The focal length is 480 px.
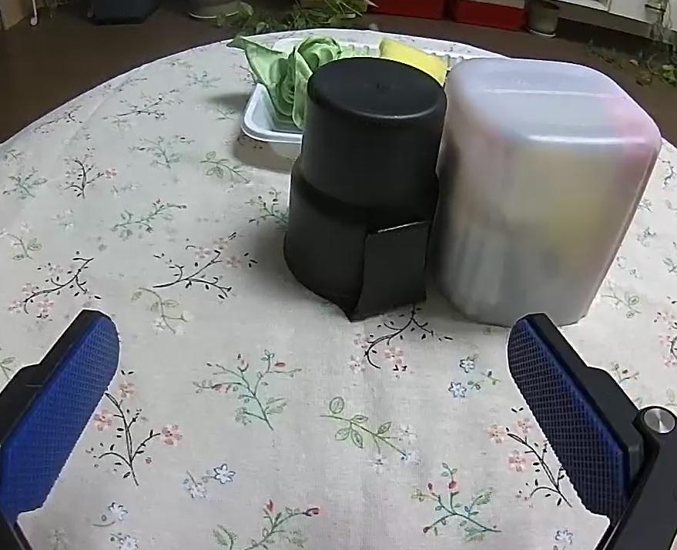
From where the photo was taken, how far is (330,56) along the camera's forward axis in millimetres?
332

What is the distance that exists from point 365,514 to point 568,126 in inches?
7.44

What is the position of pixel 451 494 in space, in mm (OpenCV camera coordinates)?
(52, 102, 197)

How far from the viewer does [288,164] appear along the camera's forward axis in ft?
1.134

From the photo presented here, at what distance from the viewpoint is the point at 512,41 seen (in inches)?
69.64

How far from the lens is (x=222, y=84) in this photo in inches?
16.69

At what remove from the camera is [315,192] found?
232mm

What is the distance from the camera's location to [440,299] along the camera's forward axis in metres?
0.273

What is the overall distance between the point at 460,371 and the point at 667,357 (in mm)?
143

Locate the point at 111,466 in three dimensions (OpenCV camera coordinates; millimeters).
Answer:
(-100, 93, 189)

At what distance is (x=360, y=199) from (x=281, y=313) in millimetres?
79

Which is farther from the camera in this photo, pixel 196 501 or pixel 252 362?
pixel 252 362

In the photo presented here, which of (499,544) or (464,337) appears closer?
(499,544)

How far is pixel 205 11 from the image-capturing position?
166.5 cm

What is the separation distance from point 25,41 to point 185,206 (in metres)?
2.029

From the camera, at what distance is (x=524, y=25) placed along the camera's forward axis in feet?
6.165

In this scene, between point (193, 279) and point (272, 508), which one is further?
point (193, 279)

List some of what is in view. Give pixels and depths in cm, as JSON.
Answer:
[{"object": "green cloth", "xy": [295, 68], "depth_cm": 32.9}]
